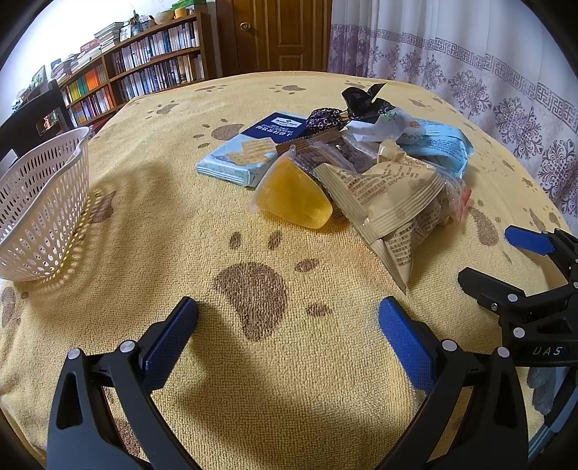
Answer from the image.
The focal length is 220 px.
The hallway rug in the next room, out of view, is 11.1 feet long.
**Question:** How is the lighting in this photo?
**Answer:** Bright and fairly even

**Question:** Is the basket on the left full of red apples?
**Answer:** No, there are no red apples in the basket.

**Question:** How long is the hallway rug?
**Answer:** 11.1 feet

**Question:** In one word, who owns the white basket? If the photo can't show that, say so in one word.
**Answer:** Unknown

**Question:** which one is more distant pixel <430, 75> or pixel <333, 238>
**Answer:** That's pixel <430, 75>.

